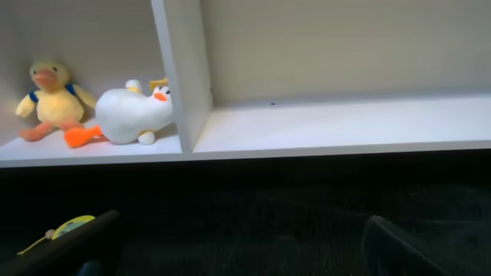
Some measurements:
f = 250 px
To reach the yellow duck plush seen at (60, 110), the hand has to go left.
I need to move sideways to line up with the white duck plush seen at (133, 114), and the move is 15 cm to the left.
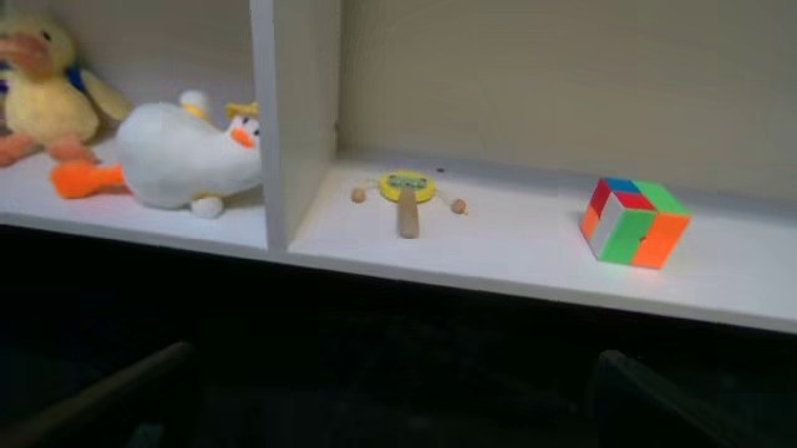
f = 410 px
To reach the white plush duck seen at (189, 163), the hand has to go left.
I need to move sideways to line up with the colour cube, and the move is 17 cm to the right.
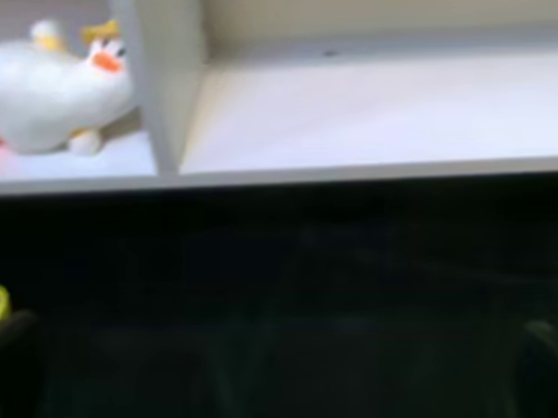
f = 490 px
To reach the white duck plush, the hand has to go left.
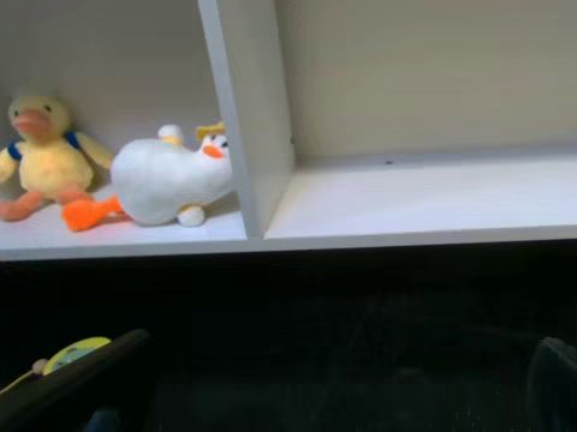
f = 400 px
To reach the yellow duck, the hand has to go left.
